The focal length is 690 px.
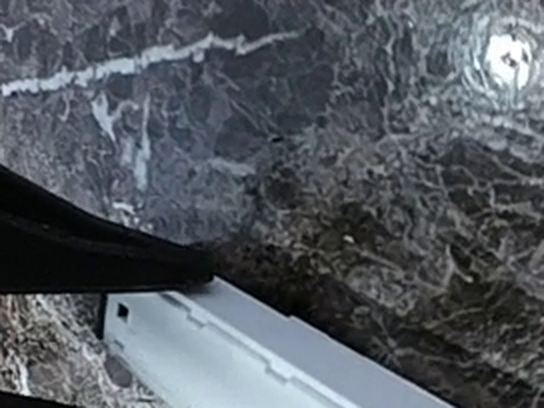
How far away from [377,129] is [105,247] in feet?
0.209

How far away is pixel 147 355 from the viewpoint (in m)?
0.163

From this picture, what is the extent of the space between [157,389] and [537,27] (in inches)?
4.66

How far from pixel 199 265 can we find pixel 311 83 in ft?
0.164

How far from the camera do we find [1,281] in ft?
0.427

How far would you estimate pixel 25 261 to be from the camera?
13.3 centimetres

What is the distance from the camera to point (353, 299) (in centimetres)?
15.0

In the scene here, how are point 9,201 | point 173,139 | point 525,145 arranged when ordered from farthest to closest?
1. point 173,139
2. point 9,201
3. point 525,145

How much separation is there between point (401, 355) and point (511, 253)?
3.4cm

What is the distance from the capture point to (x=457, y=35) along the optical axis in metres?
0.133

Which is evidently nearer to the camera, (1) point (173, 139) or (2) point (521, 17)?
(2) point (521, 17)

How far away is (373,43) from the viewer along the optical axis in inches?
5.82

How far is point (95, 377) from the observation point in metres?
0.226

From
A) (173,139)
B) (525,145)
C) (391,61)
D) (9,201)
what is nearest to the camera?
(525,145)

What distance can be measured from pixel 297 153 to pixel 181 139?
0.148 ft

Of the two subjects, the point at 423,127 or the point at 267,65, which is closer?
the point at 423,127

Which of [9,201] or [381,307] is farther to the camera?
[9,201]

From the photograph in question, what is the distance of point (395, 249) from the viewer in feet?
0.466

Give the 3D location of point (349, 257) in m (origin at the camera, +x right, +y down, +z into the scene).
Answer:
(0.017, 0.012, 0.151)

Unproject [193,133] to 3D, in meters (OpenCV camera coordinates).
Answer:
(-0.022, -0.020, 0.190)

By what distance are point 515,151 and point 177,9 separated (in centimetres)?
11.5

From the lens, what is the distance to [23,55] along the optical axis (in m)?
0.272

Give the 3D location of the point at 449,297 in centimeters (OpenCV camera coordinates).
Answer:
(3.5, 1.8, 13.3)
